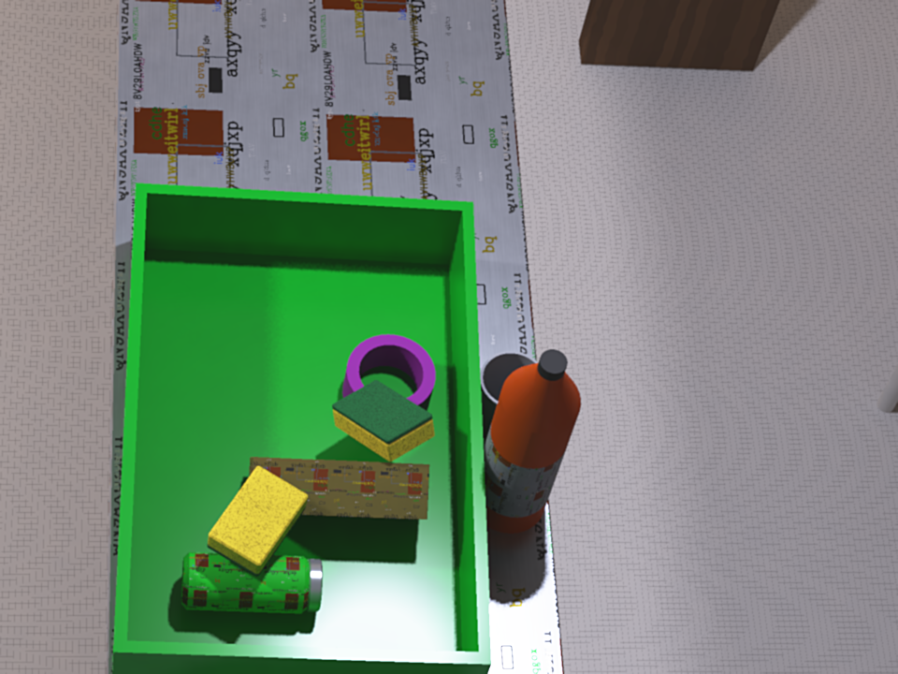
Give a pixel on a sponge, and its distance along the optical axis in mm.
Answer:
[383,420], 2812 mm

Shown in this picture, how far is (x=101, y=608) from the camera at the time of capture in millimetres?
3596

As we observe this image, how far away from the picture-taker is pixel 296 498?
2741mm

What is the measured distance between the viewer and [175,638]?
2.756 meters

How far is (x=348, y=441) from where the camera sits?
2.918 m

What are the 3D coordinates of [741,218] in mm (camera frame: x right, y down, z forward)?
(482, -195, 4123)

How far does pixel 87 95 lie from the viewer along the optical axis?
4074 mm

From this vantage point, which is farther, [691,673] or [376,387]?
[691,673]

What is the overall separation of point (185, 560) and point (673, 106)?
5.728 ft

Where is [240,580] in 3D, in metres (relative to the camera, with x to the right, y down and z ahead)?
(-0.228, 0.267, 2.736)

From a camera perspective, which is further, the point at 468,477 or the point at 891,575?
the point at 891,575

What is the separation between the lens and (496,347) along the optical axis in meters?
3.018

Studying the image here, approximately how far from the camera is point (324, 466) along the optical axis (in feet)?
9.159

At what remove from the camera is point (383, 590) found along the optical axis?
2.822 metres

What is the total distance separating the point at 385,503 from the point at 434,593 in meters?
0.121

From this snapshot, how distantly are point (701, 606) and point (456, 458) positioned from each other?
0.933 meters

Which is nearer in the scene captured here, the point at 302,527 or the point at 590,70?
the point at 302,527

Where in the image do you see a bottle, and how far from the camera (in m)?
(528,442), 2.709 m

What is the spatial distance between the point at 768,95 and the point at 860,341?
498 millimetres
